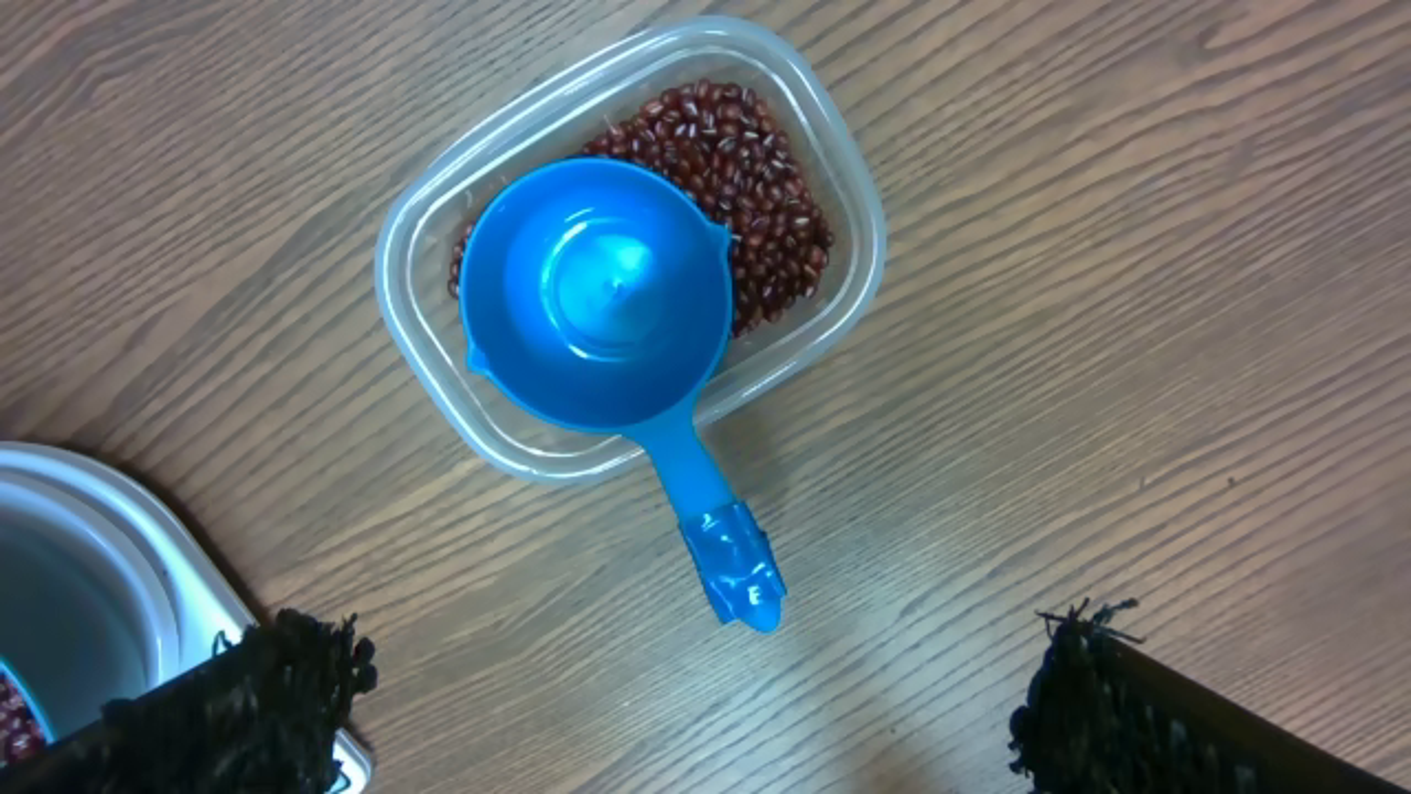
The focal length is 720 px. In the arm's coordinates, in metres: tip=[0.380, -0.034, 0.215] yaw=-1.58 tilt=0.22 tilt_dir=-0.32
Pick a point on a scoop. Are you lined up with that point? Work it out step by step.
Scoop: at (600, 298)
Spot straight below the gripper: (670, 406)
Error right in the image: about -0.025 m
Error up in the image: about 0.031 m
Image right, in the arm's axes = (cos(yaw), sin(yaw)) = (cos(-1.58), sin(-1.58)) = (-0.009, -1.000)
Image up, in the arm's axes = (-sin(yaw), cos(yaw)) = (1.000, -0.009)
Move = error right * image right + error up * image up = -0.025 * (-0.009, -1.000) + 0.031 * (1.000, -0.009) = (0.031, 0.025) m
New position = tip + move = (0.380, -0.034) + (0.031, 0.025) = (0.411, -0.009) m
Length of the move = sqrt(0.031^2 + 0.025^2) = 0.040 m
Lined up (within 0.02 m)? 0.040 >= 0.02, so no
